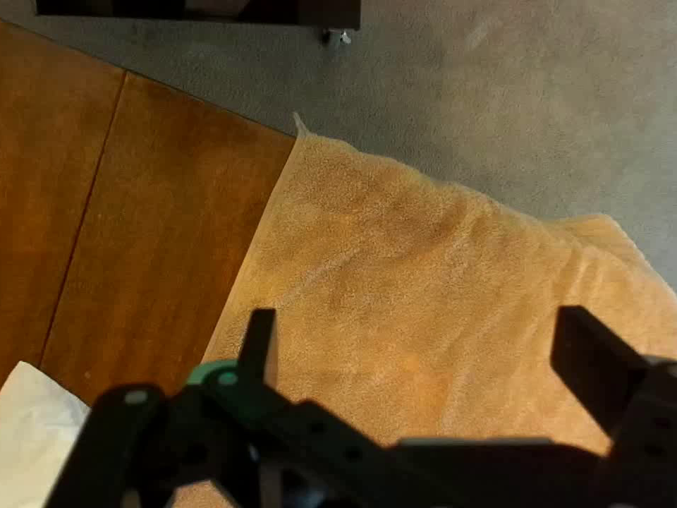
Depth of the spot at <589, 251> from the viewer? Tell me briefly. The range from the camera to the spot at <589, 251> is 58.8 cm.
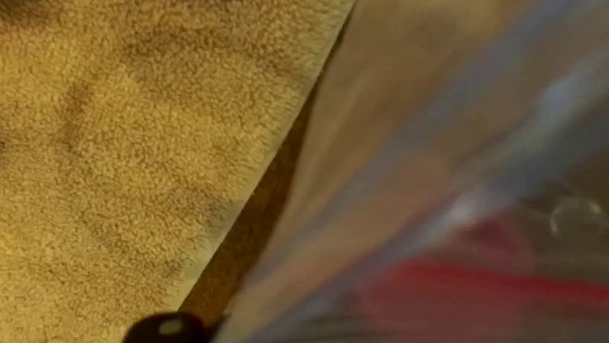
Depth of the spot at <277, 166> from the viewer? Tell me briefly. The range from the camera to the spot at <277, 166> is 21.0 cm.
